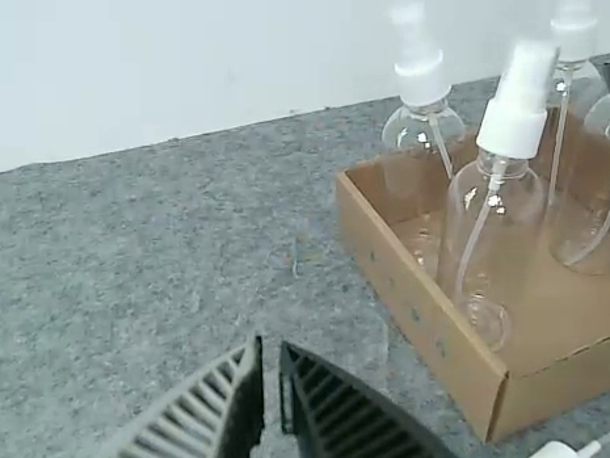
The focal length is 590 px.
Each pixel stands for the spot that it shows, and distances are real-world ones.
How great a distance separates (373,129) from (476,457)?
11.01 inches

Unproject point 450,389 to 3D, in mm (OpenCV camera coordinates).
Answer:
(65, 72, 261)

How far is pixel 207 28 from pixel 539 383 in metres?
0.331

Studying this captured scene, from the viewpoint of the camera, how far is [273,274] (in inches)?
13.68

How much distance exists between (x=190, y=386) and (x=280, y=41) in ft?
1.255

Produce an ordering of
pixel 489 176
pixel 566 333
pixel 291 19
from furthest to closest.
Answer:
pixel 291 19 > pixel 566 333 > pixel 489 176

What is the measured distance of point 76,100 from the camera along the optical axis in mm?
441

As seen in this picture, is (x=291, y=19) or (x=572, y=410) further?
(x=291, y=19)

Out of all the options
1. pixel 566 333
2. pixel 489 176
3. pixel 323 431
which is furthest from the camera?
pixel 566 333

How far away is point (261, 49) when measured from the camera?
451 millimetres

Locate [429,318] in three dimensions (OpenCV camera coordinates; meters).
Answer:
(0.056, 0.040, 0.262)

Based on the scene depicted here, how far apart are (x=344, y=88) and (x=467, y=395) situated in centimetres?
30.5

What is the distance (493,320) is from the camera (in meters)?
0.304

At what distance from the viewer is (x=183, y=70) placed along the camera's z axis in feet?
1.465

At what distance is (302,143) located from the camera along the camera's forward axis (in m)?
0.457

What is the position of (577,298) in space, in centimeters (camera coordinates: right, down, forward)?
(14.5, 3.7, 31.0)

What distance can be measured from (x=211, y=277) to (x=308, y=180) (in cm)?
11.0

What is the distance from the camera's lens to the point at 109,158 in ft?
1.518

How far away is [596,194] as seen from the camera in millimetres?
346

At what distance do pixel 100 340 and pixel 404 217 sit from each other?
0.188 m

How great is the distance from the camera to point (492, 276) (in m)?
0.266

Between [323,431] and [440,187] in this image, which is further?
[440,187]

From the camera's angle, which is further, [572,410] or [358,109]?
[358,109]
